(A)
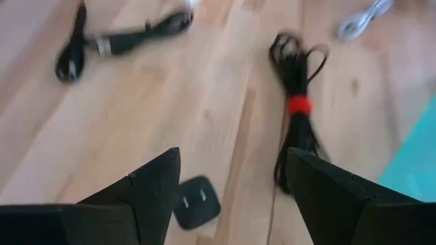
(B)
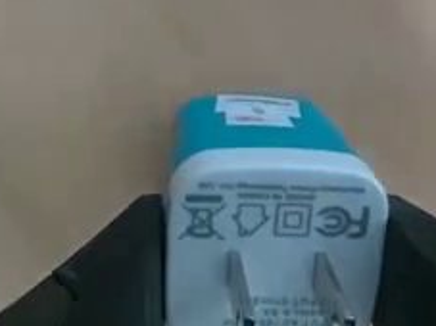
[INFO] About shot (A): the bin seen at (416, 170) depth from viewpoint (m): 0.22
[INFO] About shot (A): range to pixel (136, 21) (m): 0.28
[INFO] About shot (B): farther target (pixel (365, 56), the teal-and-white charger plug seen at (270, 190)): pixel (365, 56)
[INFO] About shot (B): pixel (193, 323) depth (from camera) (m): 0.10
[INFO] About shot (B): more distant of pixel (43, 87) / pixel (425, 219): pixel (43, 87)
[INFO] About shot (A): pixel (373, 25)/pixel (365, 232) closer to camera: pixel (365, 232)
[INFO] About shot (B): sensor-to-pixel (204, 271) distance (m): 0.10
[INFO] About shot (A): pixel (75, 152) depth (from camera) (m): 0.20
